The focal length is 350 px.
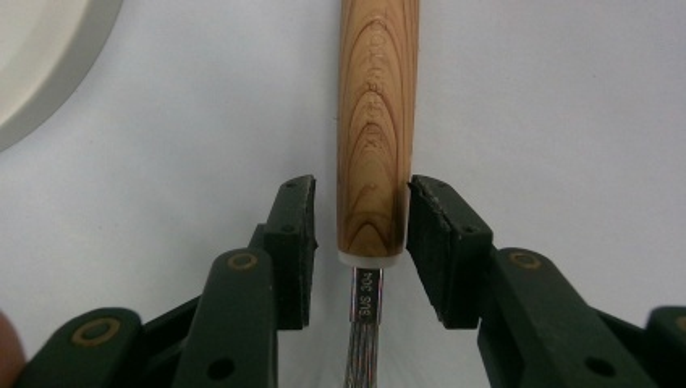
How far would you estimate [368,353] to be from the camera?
0.326ft

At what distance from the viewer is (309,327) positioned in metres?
0.135

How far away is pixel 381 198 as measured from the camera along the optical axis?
0.103m

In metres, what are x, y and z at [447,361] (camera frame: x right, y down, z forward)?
(0.041, 0.066, 0.138)

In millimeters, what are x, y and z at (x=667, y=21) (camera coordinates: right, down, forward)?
(104, -55, 112)

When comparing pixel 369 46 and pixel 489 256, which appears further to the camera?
pixel 369 46

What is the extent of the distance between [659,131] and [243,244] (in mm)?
150

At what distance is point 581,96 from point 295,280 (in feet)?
0.368

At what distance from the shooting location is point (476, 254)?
0.072 meters

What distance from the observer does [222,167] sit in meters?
0.124

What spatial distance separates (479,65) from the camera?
116 millimetres

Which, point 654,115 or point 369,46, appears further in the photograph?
point 654,115

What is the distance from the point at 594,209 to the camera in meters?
0.125

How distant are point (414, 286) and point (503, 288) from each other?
69 mm

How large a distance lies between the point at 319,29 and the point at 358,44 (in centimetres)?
2.3

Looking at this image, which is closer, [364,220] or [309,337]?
[364,220]

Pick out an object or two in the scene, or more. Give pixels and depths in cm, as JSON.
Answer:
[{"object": "thin metal shaft", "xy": [364, 322], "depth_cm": 9.7}, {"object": "wooden handle", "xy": [376, 122], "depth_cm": 10.1}]

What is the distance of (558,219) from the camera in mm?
125
